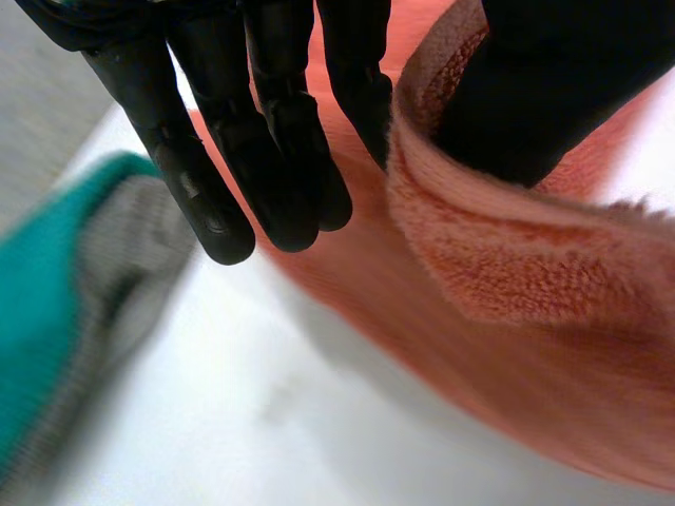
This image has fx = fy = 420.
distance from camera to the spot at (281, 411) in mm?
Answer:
183
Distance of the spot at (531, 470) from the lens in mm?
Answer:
133
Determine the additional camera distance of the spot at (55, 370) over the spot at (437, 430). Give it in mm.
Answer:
63
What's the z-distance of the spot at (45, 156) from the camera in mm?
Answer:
572
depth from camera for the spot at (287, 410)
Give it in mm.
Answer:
181
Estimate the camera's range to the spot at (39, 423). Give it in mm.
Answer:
217
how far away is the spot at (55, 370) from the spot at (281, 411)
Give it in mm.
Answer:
124
